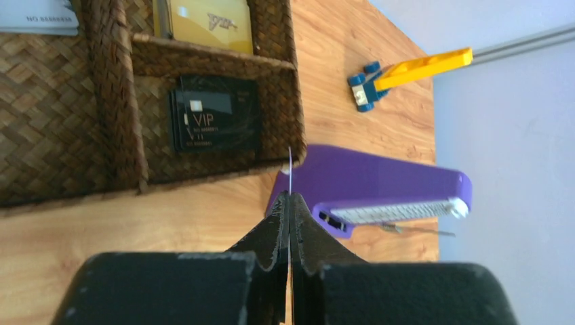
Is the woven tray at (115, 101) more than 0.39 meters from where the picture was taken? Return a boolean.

False

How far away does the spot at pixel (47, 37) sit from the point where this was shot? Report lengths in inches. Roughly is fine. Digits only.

8

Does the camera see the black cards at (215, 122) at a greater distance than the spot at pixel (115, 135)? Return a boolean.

True

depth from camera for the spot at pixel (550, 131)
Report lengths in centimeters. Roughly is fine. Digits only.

65

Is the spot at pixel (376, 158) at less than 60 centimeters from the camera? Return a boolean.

True

